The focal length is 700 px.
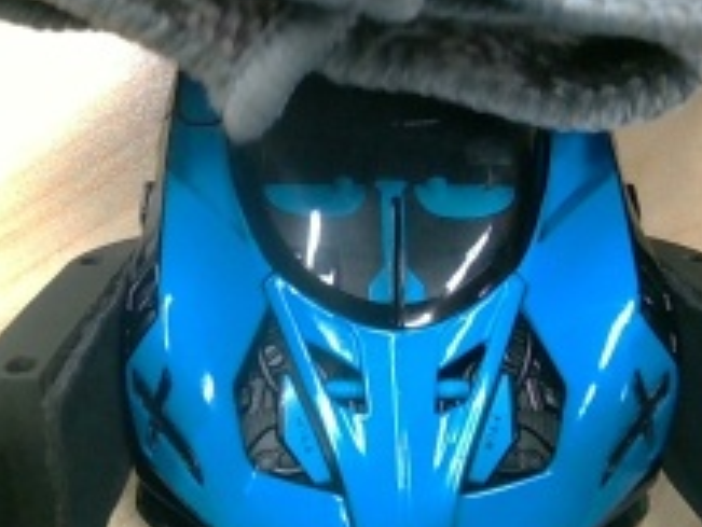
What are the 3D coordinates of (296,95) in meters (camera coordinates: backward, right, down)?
(-0.087, -0.007, -0.021)

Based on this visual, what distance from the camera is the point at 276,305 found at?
77 millimetres

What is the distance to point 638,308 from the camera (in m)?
0.08

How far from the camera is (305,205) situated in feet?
0.27

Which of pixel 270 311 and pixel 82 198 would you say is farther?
pixel 82 198

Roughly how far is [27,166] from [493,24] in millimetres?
89

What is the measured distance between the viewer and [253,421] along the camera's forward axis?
0.08 meters

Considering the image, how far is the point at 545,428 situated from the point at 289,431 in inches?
1.15

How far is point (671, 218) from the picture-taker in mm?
123

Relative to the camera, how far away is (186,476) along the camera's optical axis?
0.08 metres

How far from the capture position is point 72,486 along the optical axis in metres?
0.07

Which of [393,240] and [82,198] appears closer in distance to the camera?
[393,240]

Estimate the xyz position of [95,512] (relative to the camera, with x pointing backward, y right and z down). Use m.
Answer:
(-0.070, -0.026, 0.025)

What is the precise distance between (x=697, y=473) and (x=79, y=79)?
121 millimetres

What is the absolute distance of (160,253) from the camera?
0.08m

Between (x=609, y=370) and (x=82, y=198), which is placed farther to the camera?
(x=82, y=198)

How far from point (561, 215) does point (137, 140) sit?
7.9cm

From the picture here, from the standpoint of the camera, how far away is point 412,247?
80 mm

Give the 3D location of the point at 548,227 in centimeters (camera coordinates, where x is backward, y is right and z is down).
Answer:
(-8.2, 2.3, -0.4)

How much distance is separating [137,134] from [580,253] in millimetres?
83
